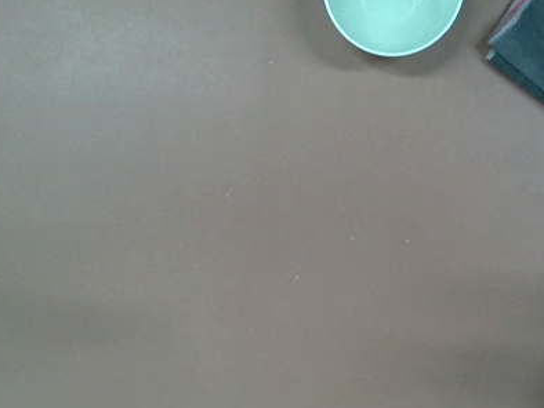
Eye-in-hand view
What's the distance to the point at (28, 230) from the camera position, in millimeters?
577
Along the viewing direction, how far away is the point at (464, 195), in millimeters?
513
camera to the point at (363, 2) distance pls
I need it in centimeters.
50.1
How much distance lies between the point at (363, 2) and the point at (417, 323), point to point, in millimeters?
319
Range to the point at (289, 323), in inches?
21.7
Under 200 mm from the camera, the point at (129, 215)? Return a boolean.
False
